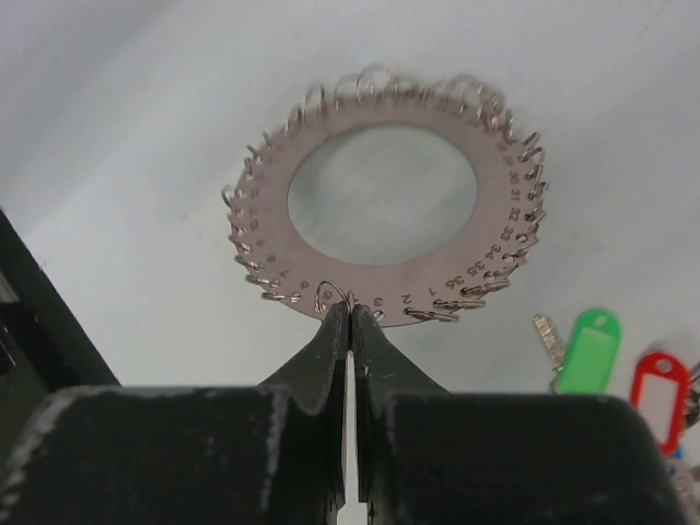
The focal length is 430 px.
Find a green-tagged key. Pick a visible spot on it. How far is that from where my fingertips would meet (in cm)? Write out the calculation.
Where the fingertips would meet: pixel (351, 313), depth ≈ 14.9 cm
Green-tagged key: pixel (596, 334), depth ≈ 21.4 cm
Forward = object depth − fingertip depth = 21.4 − 14.9 = 6.5 cm
Right of the fingertips ≈ 12.3 cm
Down from the fingertips ≈ 1.8 cm
Straight-line distance = √(forward² + right² + down²) = √(6.5² + 12.3² + 1.8²) = 14.0 cm
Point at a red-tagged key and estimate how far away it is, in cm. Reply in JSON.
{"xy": [662, 377], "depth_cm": 20.4}
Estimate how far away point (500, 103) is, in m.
0.228
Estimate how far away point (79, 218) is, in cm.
26.7
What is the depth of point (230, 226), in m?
0.251
